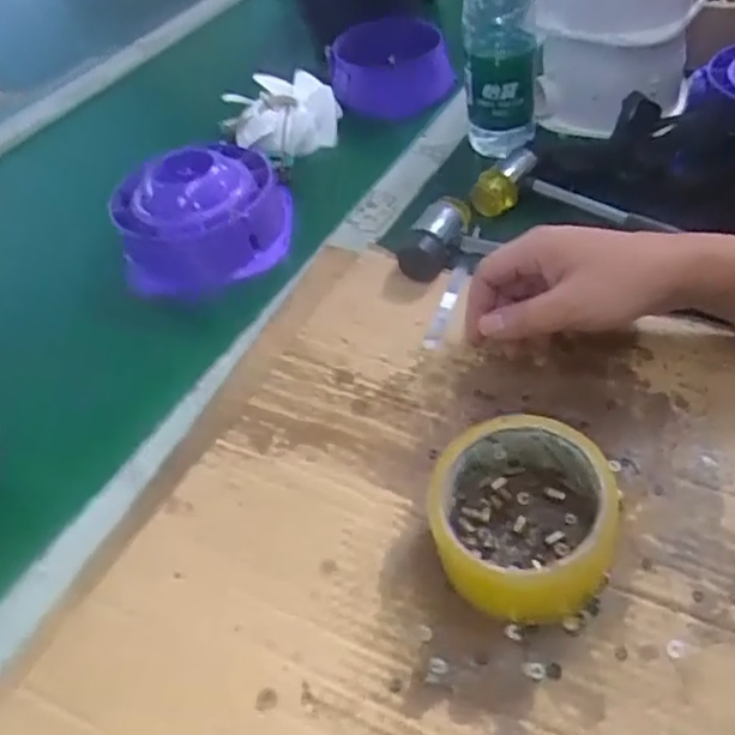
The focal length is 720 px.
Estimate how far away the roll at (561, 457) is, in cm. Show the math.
Endpoints: (527, 414), (527, 625)
Actual span ≈ 10.6 cm
Apparent span = 625 - 414 = 211 px
Depth = focal length × actual span / apparent span = 720 × 10.6 / 211 = 36.2 cm
